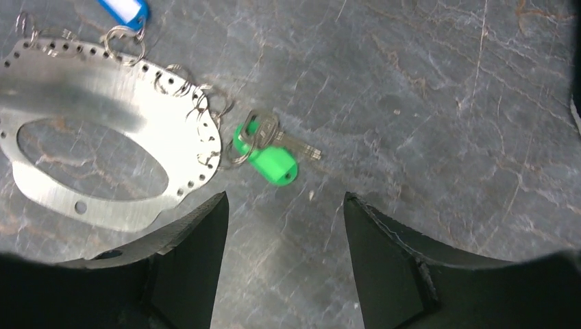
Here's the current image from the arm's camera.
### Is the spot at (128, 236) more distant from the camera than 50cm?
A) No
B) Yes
A

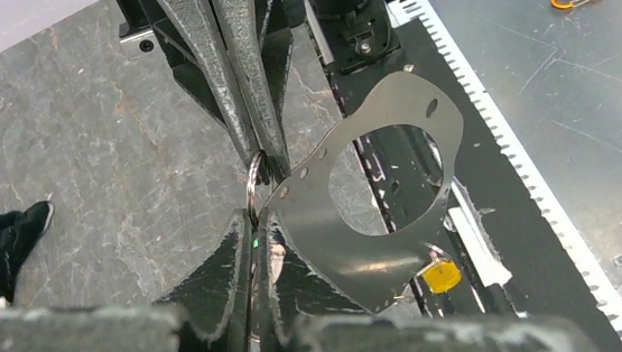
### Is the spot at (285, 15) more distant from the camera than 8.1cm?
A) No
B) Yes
B

